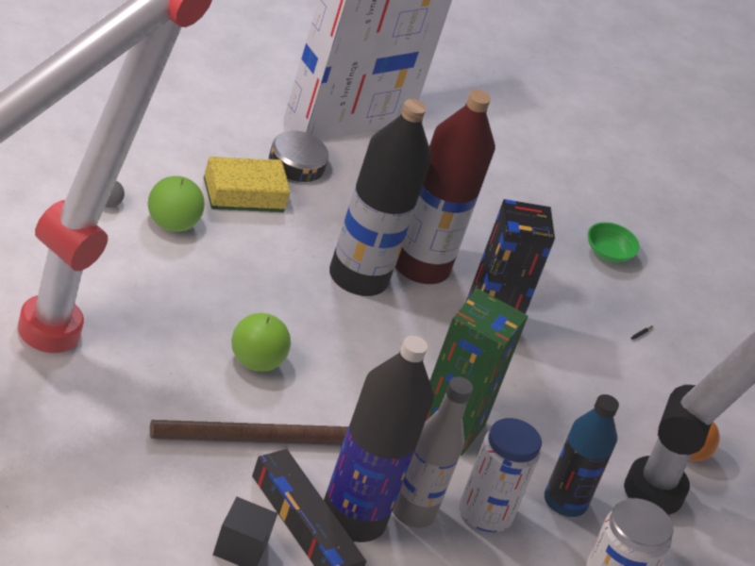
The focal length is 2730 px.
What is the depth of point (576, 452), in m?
3.53
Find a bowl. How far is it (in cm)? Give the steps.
Pixel: (612, 241)
Opposite edges: (589, 241), (638, 241)
Apparent size = 638 − 589 = 49 px
True size ≈ 7.3 cm
Depth = focal length × true size / apparent size = 2730 × 7.3 / 49 = 406.7 cm
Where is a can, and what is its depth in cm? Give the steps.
Pixel: (300, 156)
Opposite edges: (271, 149), (326, 164)
Apparent size = √((326 − 271)² + (164 − 149)²) = 57 px
True size ≈ 8.2 cm
Depth = focal length × true size / apparent size = 2730 × 8.2 / 57 = 392.7 cm
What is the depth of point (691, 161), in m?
4.25
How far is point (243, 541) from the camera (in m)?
3.36
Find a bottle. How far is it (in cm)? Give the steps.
Pixel: (448, 192)
Opposite edges: (426, 178), (478, 196)
Apparent size = √((478 − 426)² + (196 − 178)²) = 55 px
True size ≈ 7.7 cm
Depth = focal length × true size / apparent size = 2730 × 7.7 / 55 = 382.2 cm
